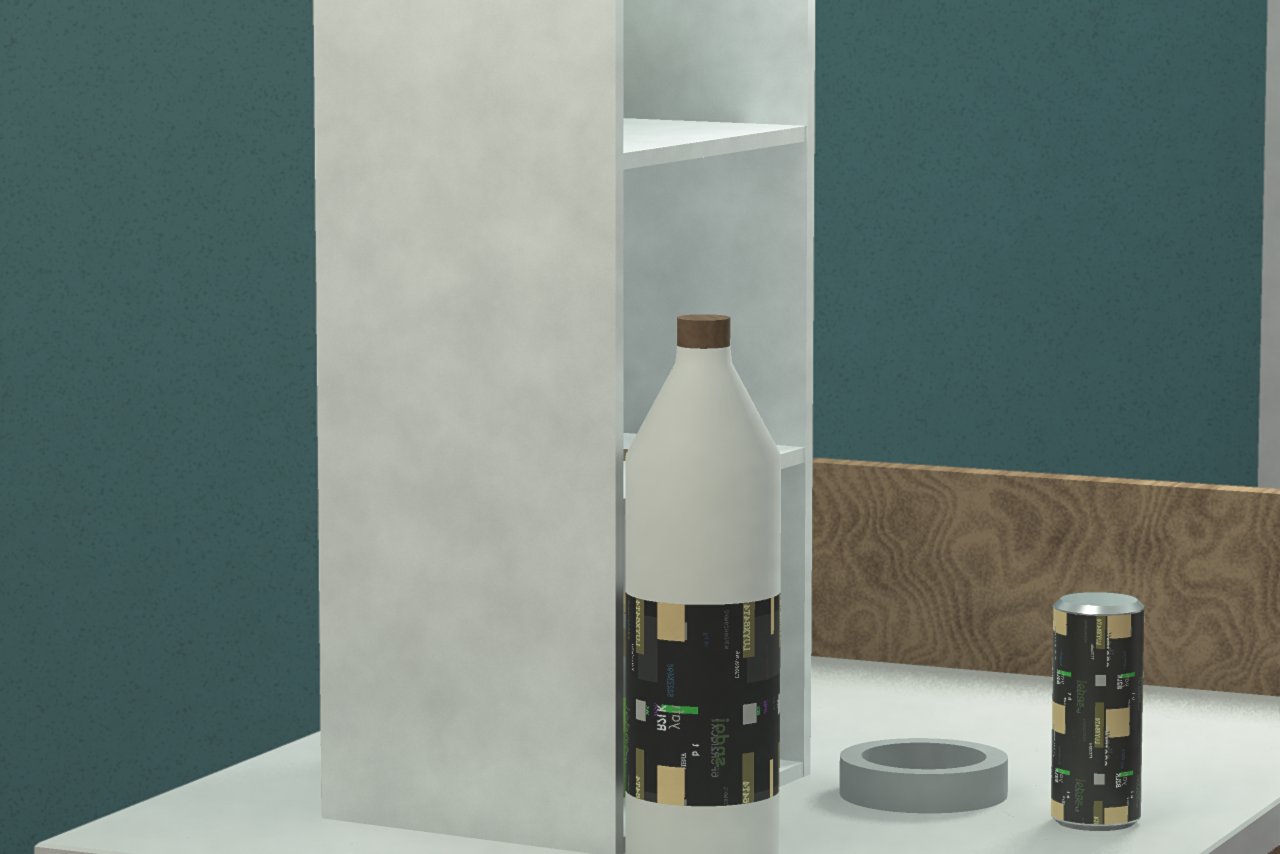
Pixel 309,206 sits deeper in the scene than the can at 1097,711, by 279 centimeters.
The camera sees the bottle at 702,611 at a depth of 253 centimeters.
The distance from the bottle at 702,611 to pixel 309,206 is 296 centimeters.
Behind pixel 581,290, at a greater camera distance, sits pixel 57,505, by 285 centimeters.
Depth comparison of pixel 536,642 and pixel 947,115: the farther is pixel 947,115.
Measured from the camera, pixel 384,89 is 260 centimeters away.
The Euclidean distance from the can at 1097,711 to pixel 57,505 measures 293 centimeters.
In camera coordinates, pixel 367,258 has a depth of 262 centimeters.
